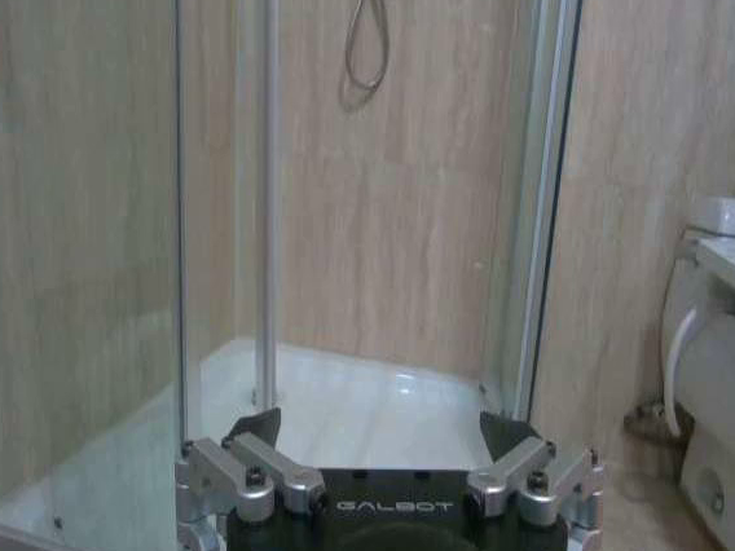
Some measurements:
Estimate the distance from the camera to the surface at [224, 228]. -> 1.23 m
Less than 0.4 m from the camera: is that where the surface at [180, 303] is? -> no
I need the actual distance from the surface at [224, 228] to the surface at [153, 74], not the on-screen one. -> 0.79 m
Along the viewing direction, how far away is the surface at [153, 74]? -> 0.47 m
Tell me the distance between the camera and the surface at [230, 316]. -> 1.29 m
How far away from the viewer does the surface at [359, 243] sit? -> 1.23 m
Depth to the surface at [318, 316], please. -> 1.27 m
